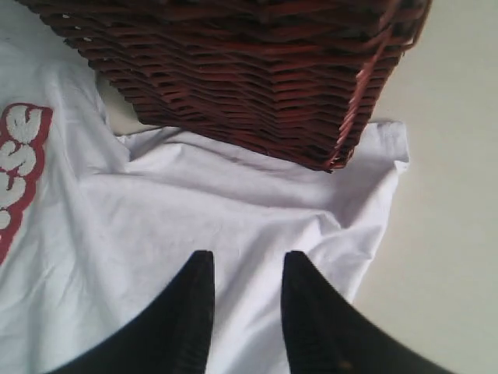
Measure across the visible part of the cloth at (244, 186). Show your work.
True size ≈ 35.4 cm
Edges: (36, 186), (395, 186)
Size in pixels = 395 - 36 = 359 px
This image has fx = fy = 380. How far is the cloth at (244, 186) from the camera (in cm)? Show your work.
Depth = focal length * true size / size in pixels = 380 * 35.4 / 359 = 37.5 cm
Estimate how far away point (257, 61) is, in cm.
20.9
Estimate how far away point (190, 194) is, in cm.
37.3
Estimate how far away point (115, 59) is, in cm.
27.5
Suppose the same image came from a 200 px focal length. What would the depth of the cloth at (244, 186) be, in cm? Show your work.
Depth = focal length * true size / size in pixels = 200 * 35.4 / 359 = 19.7 cm
